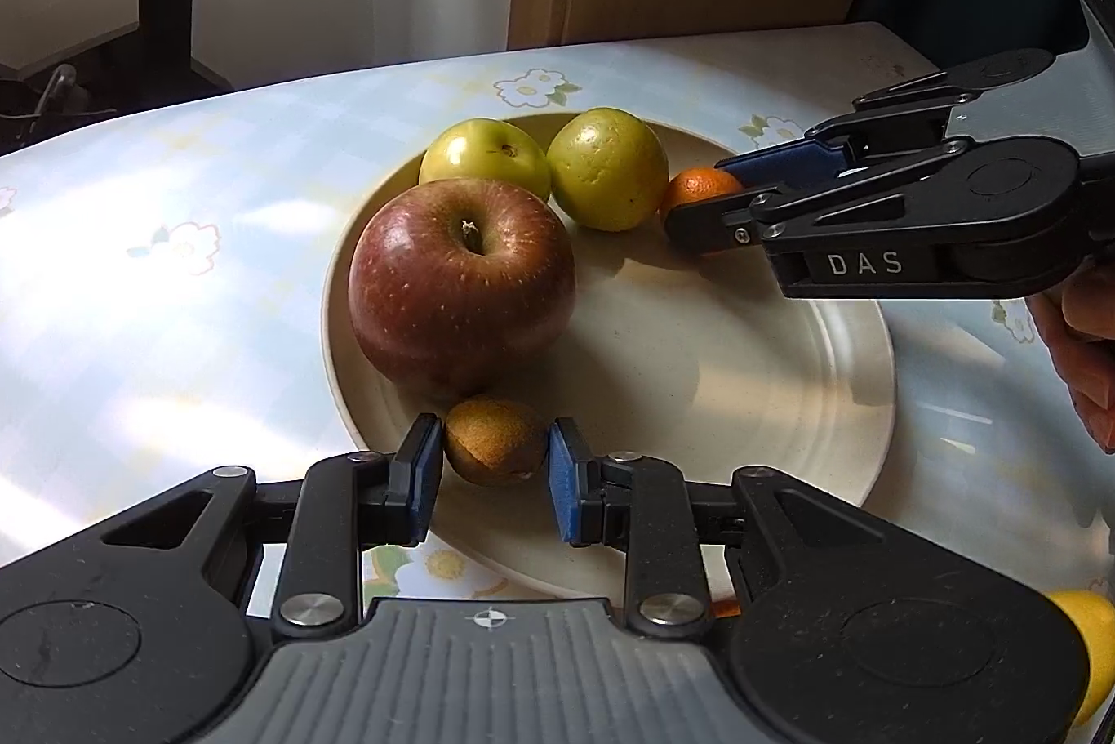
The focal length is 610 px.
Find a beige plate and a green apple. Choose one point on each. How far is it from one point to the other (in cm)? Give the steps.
Beige plate: pixel (789, 386), depth ≈ 20.1 cm
Green apple: pixel (483, 158), depth ≈ 20.4 cm
Gap across the image ≈ 13.6 cm
Depth gap = 20.4 - 20.1 = 0.3 cm
Total distance = sqrt(gap across the image^2 + depth gap^2) = sqrt(13.6^2 + 0.3^2) = 13.6 cm
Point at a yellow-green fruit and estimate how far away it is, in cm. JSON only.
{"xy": [610, 178], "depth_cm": 21.5}
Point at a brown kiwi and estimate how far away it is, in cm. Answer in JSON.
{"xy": [495, 439], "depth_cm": 14.9}
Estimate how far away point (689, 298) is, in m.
0.22
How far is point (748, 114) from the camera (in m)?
0.32
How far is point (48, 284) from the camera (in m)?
0.21
